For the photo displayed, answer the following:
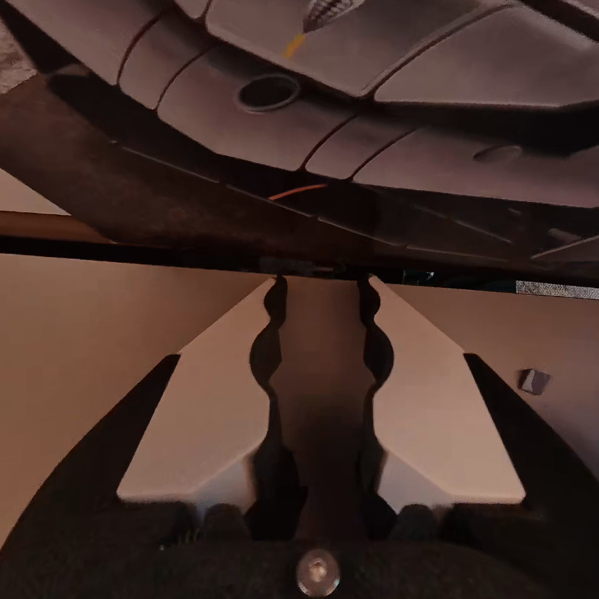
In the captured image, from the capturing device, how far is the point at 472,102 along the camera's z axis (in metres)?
0.065

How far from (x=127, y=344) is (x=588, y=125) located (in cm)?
16.4

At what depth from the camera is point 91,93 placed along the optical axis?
80mm

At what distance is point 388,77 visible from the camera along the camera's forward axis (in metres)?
0.063

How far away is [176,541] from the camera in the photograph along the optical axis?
0.058m

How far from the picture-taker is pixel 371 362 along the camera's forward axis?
109 millimetres

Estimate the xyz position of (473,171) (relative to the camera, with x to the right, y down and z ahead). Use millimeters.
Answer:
(40, -29, 83)

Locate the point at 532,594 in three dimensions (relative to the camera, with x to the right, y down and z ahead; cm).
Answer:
(3.0, 3.8, 4.4)

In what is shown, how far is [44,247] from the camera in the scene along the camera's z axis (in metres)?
0.182

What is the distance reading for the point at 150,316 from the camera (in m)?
0.163

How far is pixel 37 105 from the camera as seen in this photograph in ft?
0.283

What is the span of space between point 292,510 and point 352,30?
0.144 meters

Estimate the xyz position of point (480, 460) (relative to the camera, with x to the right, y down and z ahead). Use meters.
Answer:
(0.033, 0.030, 0.065)

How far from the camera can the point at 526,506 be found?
5.8 centimetres
